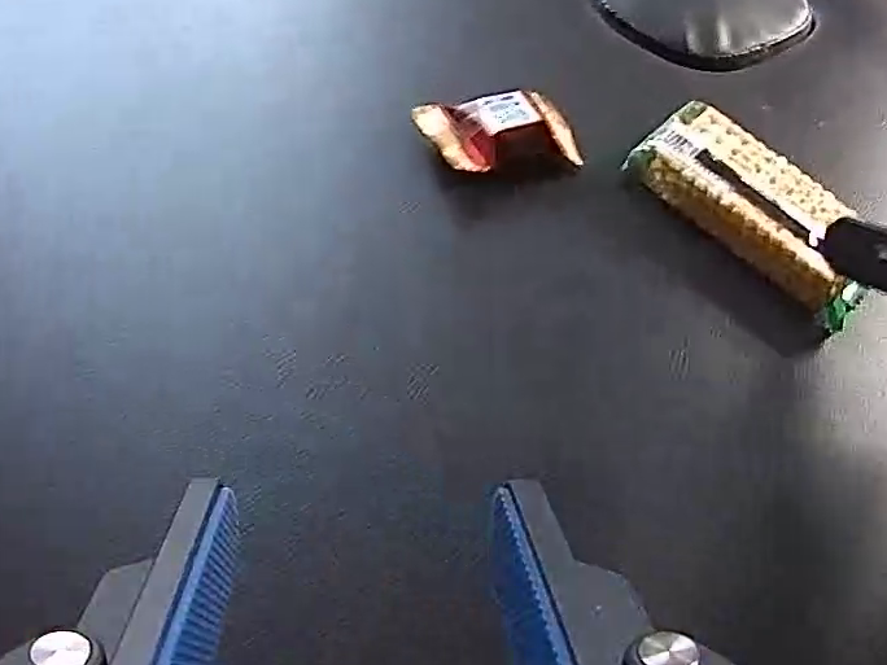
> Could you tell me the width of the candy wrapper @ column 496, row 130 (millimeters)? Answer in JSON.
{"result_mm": 31}
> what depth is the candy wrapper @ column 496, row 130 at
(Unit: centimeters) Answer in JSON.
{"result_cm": 28.4}
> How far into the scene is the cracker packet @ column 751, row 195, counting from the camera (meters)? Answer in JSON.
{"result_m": 0.272}
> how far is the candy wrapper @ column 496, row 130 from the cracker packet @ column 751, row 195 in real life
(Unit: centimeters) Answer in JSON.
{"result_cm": 10.0}
